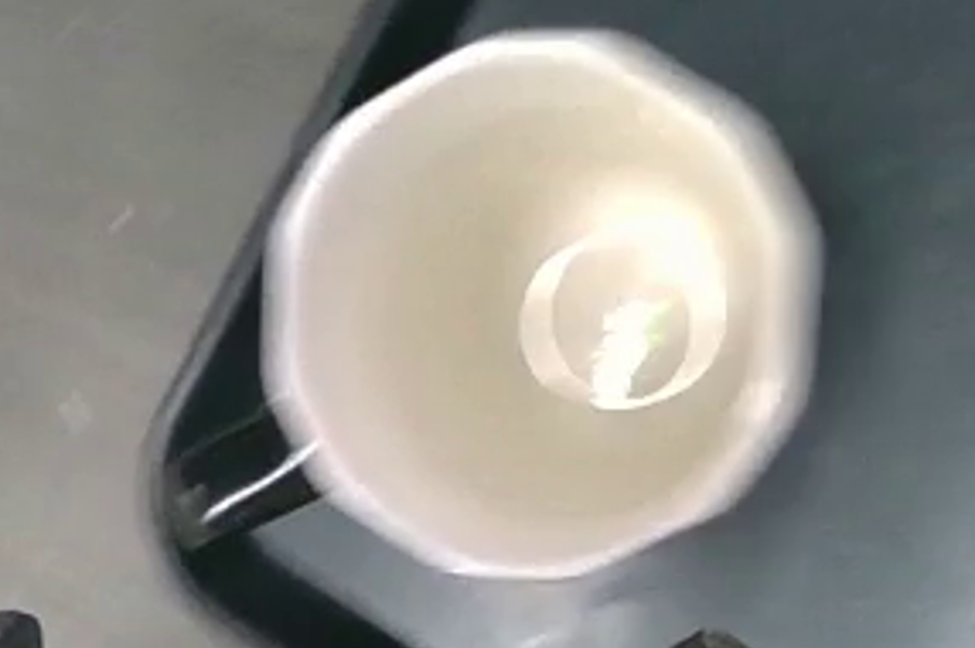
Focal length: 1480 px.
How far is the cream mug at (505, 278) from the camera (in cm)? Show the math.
True span ≈ 8.4 cm
Edge pixels: (476, 576), (529, 33)
Apparent span = √((529 - 476)² + (576 - 33)²) = 546 px
Depth = focal length × true span / apparent span = 1480 × 8.4 / 546 = 22.8 cm
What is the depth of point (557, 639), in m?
0.347
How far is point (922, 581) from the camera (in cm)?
32.2
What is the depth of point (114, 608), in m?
0.381
